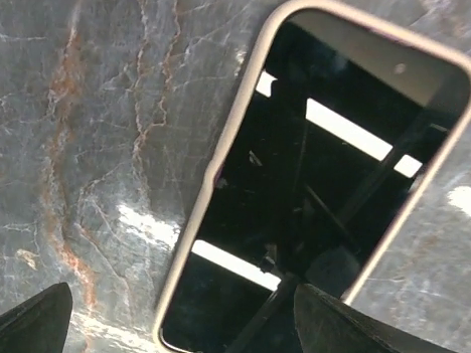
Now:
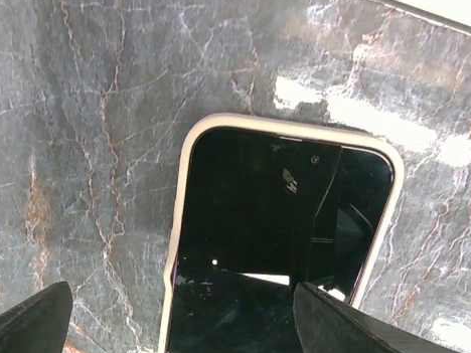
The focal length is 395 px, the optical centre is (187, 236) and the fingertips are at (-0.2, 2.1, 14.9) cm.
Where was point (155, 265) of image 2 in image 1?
[190, 167]
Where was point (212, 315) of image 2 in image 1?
[246, 230]
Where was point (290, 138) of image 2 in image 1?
[385, 35]
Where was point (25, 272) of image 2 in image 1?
[35, 154]
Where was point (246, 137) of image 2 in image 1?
[336, 27]
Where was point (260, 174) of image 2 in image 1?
[339, 74]
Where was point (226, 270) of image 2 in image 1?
[276, 178]
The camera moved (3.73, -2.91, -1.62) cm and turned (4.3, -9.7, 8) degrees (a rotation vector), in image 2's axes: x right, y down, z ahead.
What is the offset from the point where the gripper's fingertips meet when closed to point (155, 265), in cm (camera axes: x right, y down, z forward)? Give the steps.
In image 1: (190, 167)
Lens distortion: small
Without the rotation = (190, 167) rotated by (-4.3, 9.7, -8) degrees = (249, 192)
Shift in x = 249 - 155 = 94 px
Pixels from centre = 249 - 187 = 62 px
Depth = (focal length * move right - pixels from centre * move ahead) / shift = (395 * 3.73 - 62 * (-1.62)) / 94 = (1473.35 - (-100.44)) / 94 = 1573.79 / 94 = 16.7 cm
Right of the camera = (x - centre x) * depth / focal length = (155 - 187) * 16.7 / 395 = -1.4 cm
Down from the camera = (y - centre y) * depth / focal length = (265 - 236) * 16.7 / 395 = 1.2 cm
From the fingertips = (right, down, depth) - fingertips = (-1.4, 1.2, 16.7) - (-0.2, 2.1, 14.9) = (-1.2, -0.9, 1.8) cm
Between the fingers? no
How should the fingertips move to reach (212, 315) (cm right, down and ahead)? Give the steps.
In image 1: (246, 230)
Lens distortion: small
Without the rotation = (246, 230) rotated by (-4.3, 9.7, -8) degrees = (317, 247)
Shift in x = 317 - 212 = 105 px
Pixels from centre = 317 - 187 = 130 px
Depth = (focal length * move right - pixels from centre * move ahead) / shift = (395 * 3.73 - 130 * (-1.62)) / 105 = (1473.35 - (-210.6)) / 105 = 1683.95 / 105 = 16.0 cm
Right of the camera = (x - centre x) * depth / focal length = (212 - 187) * 16.0 / 395 = 1.0 cm
Down from the camera = (y - centre y) * depth / focal length = (315 - 236) * 16.0 / 395 = 3.2 cm
From the fingertips = (right, down, depth) - fingertips = (1.0, 3.2, 16.0) - (-0.2, 2.1, 14.9) = (1.2, 1.1, 1.1) cm
Between the fingers? maybe
